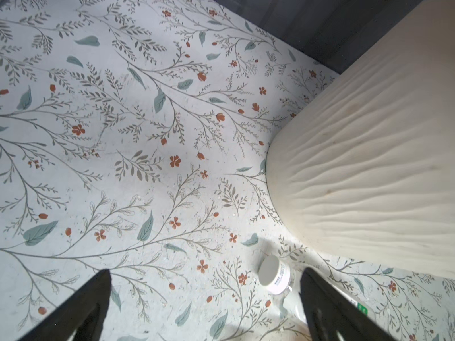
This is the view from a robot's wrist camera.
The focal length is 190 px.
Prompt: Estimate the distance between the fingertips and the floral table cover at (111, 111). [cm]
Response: 24.7 cm

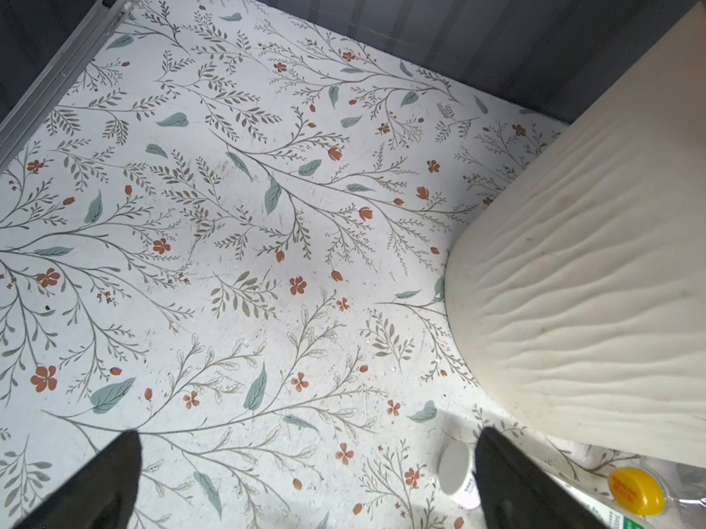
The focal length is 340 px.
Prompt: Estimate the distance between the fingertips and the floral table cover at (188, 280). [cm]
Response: 23.2 cm

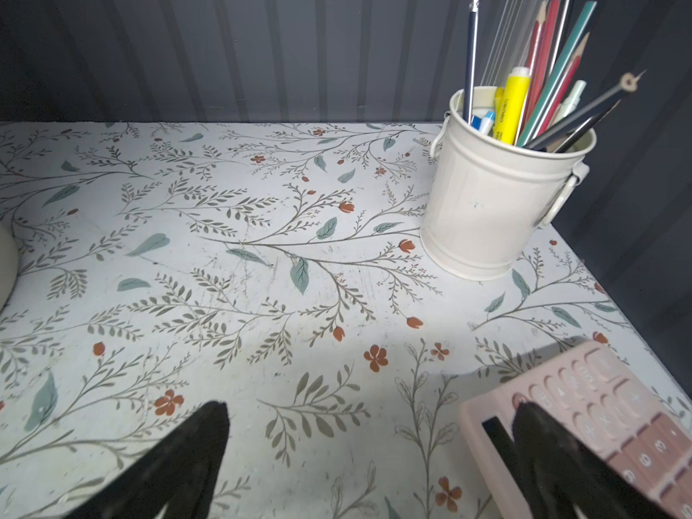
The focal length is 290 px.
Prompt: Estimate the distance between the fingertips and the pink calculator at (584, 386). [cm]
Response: 16.2 cm

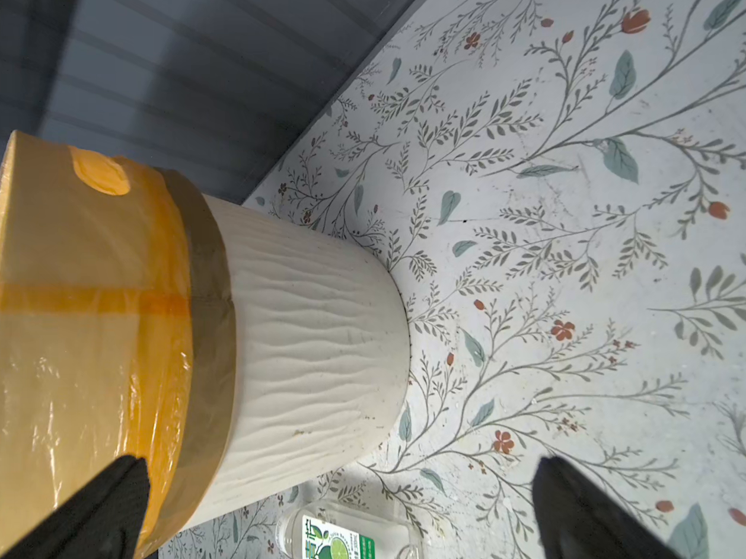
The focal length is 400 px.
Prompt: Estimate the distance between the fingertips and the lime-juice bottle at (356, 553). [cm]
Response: 30.1 cm

